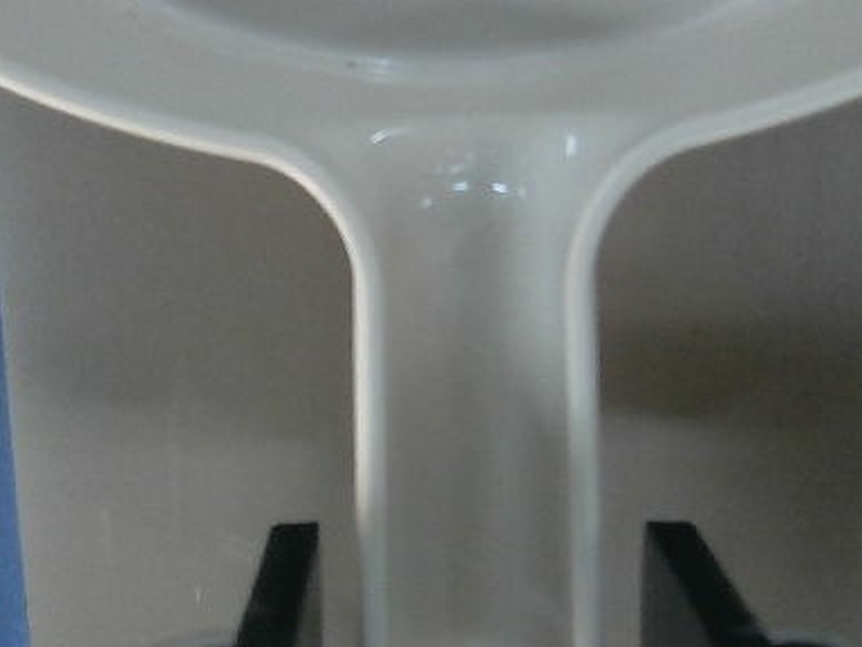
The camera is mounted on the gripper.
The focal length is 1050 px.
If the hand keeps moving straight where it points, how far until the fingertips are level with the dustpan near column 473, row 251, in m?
0.012 metres.
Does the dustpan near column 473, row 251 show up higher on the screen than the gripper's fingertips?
Yes.
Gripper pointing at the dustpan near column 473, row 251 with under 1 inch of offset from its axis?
No.
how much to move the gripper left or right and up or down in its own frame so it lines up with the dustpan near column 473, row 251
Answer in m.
0.002 metres left, 0.050 metres up.
